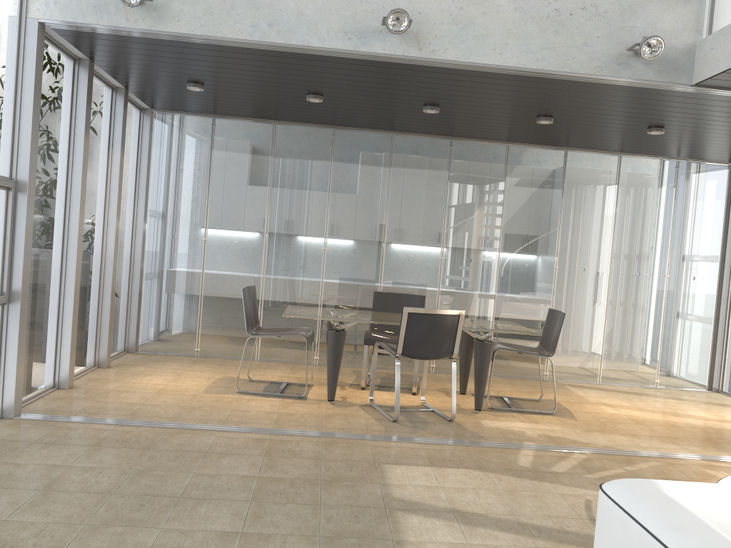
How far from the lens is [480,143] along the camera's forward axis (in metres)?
7.21

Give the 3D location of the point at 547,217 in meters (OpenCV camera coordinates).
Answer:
(2.10, -0.64, 7.28)

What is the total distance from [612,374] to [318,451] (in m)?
4.59

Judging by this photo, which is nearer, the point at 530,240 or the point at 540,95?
the point at 540,95

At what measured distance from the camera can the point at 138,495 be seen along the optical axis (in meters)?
3.21

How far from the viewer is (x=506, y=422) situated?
209 inches

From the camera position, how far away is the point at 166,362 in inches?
263

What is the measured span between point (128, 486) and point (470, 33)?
11.8 ft

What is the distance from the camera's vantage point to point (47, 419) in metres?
4.33

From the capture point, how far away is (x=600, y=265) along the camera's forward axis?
7373 mm

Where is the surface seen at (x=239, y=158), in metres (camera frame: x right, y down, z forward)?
(-1.40, -1.28, 7.05)

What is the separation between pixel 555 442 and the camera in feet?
15.8

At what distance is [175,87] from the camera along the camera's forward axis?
19.1 feet

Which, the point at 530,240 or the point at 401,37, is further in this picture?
the point at 530,240

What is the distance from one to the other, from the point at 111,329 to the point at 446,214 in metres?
3.75

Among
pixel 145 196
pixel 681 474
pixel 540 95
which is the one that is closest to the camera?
pixel 681 474

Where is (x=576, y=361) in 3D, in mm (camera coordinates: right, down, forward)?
(2460, 1020, 7382)

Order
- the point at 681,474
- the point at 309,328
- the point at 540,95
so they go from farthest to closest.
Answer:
the point at 309,328 → the point at 540,95 → the point at 681,474

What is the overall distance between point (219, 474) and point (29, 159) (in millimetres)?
2476

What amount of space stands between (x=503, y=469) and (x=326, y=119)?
4.14 meters

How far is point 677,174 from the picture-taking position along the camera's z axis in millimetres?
7344

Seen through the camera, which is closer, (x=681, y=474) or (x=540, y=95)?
(x=681, y=474)

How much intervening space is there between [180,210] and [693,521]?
6300 mm
